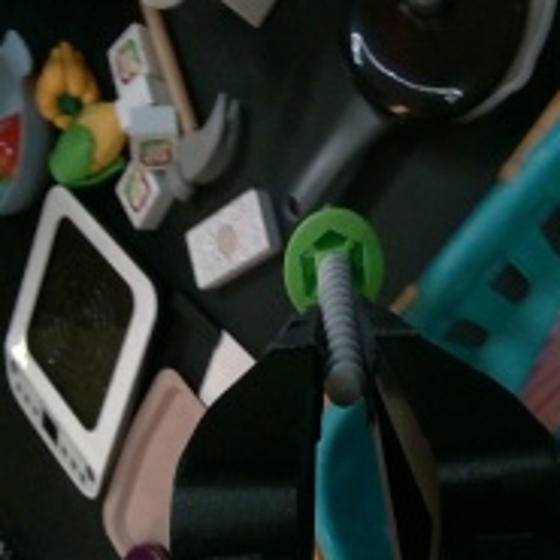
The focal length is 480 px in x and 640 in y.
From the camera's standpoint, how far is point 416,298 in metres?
0.189

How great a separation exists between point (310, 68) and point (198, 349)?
19.4 cm

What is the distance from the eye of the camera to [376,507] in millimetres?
247

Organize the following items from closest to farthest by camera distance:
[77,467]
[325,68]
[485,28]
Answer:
[485,28]
[325,68]
[77,467]

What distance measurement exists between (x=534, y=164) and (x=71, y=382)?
413 mm

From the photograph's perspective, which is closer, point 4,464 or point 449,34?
point 449,34

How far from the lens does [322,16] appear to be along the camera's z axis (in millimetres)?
343

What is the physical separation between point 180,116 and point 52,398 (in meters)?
0.237

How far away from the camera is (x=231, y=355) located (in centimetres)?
38.9

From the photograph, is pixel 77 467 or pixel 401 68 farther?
pixel 77 467

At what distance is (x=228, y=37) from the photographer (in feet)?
1.260

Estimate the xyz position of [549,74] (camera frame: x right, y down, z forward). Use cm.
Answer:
(16.4, -9.4, 27.3)

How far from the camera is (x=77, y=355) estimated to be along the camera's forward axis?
0.446 m

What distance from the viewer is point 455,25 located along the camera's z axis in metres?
0.267

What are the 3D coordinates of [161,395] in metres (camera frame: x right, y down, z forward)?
(-0.101, 0.074, 0.422)

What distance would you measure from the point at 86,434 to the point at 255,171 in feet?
0.777

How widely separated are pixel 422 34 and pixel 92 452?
37.4 centimetres

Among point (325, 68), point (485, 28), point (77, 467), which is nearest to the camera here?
point (485, 28)

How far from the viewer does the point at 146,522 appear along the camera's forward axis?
1.462 ft

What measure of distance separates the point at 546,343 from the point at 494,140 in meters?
0.099

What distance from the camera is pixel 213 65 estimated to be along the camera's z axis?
392 millimetres

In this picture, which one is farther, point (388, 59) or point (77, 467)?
point (77, 467)

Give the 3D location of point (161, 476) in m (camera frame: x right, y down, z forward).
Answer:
(-0.104, 0.131, 0.434)
